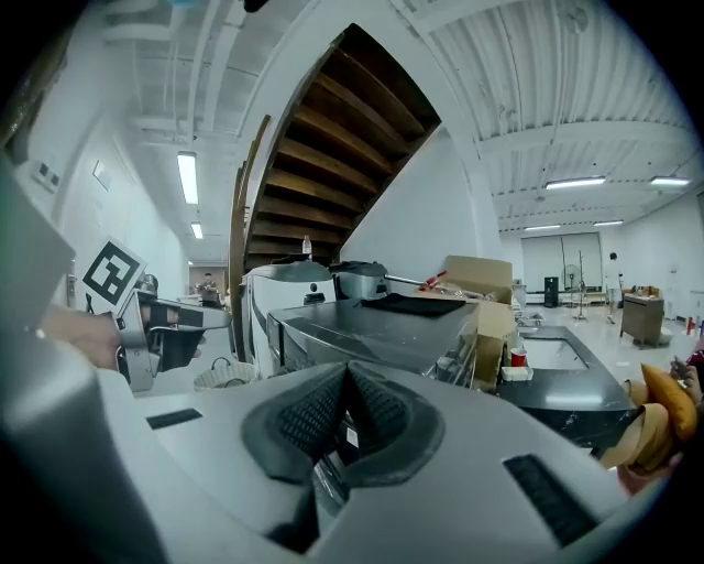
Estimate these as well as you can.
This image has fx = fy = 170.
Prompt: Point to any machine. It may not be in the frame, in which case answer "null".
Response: (363, 329)

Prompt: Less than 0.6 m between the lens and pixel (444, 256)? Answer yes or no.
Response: no

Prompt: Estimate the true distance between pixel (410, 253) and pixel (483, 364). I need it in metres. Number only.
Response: 1.19

